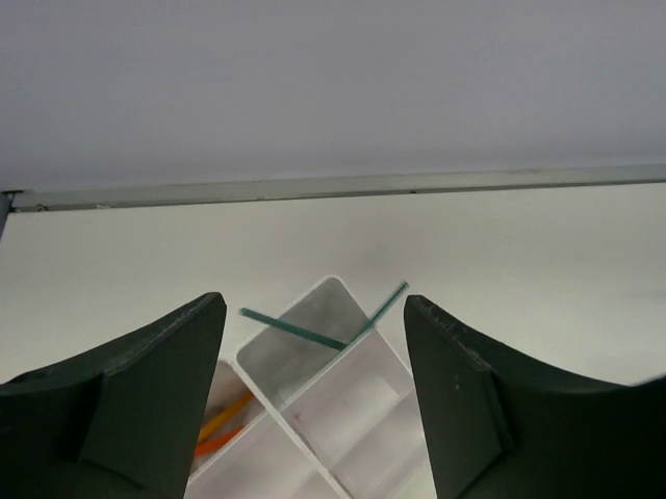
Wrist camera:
In 3D, how far are the fingertips from the thin teal utensil at (304, 333)? Roughly is fine. 19 cm
